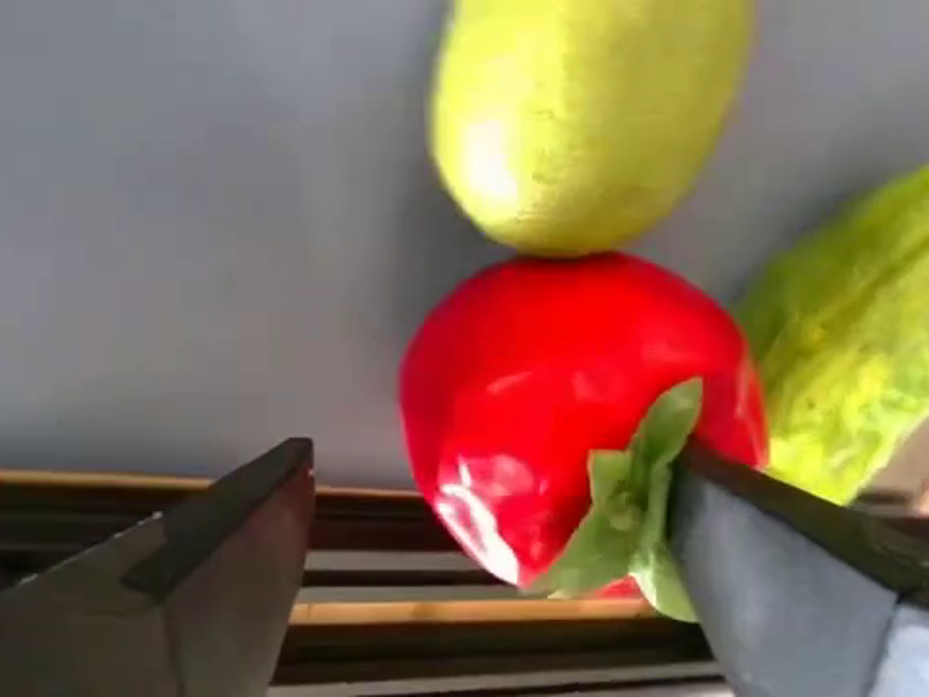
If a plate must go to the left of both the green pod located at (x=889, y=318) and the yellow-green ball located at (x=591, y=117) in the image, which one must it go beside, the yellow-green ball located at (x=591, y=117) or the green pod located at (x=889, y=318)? the yellow-green ball
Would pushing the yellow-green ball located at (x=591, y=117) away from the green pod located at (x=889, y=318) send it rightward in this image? no
